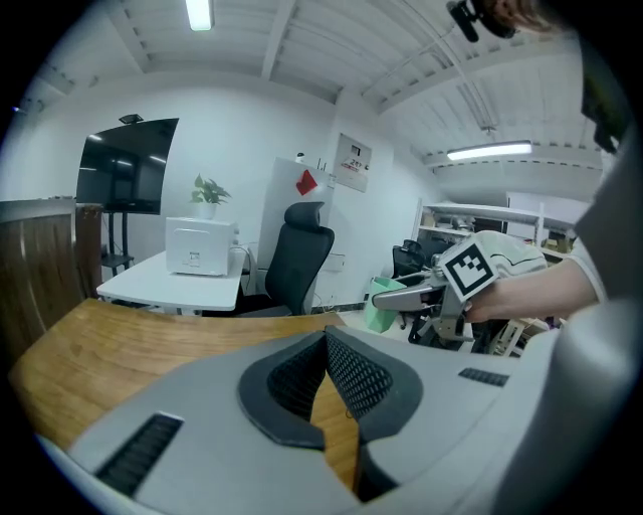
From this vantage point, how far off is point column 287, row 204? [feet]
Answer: 3.5 ft
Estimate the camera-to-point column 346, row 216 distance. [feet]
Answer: 5.8 ft
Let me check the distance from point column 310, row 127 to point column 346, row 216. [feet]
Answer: 4.0 ft
